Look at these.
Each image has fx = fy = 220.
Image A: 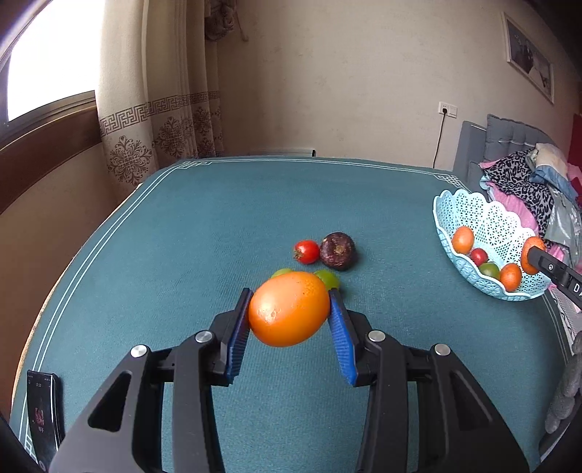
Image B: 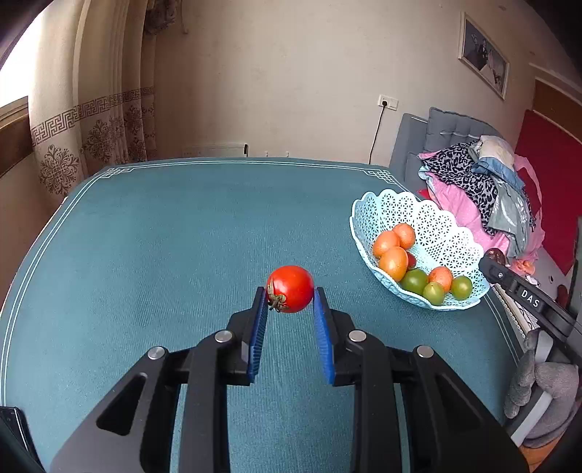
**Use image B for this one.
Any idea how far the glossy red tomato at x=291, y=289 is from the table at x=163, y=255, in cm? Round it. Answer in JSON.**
{"value_cm": 20}

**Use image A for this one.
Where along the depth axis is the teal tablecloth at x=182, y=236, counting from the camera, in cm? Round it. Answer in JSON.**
{"value_cm": 28}

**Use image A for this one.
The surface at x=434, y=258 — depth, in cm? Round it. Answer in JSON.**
{"value_cm": 25}

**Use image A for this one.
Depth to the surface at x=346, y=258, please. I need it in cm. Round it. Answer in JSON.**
{"value_cm": 23}

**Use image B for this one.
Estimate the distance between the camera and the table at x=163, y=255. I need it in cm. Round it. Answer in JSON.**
{"value_cm": 24}

